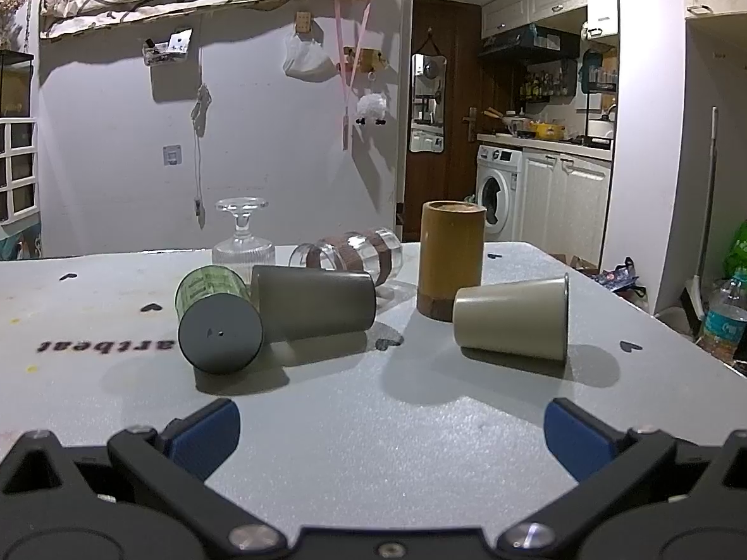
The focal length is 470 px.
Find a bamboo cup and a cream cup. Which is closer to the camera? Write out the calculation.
Bamboo cup: at (450, 258), depth ≈ 46.8 cm
Cream cup: at (513, 318), depth ≈ 38.5 cm
Comparison: 38.5 < 46.8
Closer to the camera: cream cup
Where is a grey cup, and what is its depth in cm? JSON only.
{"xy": [317, 306], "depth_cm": 40.8}
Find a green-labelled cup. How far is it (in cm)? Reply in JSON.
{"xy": [219, 318], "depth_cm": 34.8}
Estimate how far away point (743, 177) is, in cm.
146.1
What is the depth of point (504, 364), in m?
0.402
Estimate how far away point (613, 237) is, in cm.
183.7
